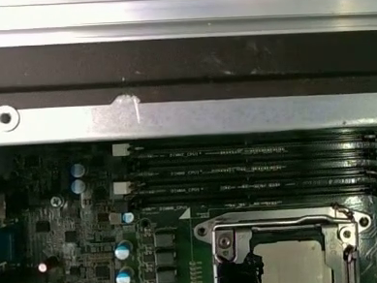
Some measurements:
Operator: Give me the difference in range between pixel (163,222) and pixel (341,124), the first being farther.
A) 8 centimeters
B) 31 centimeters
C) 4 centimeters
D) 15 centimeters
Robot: D
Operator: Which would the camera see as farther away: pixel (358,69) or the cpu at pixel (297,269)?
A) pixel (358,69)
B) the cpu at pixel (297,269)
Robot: B
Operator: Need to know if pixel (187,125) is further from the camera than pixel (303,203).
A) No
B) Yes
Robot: A
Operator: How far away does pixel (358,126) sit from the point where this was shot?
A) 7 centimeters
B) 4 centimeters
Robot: A
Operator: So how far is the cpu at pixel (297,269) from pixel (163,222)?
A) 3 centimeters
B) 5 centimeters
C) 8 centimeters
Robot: C
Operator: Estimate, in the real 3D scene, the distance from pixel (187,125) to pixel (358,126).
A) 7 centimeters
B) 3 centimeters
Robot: B
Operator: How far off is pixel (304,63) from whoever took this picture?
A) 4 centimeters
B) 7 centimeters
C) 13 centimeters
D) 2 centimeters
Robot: B
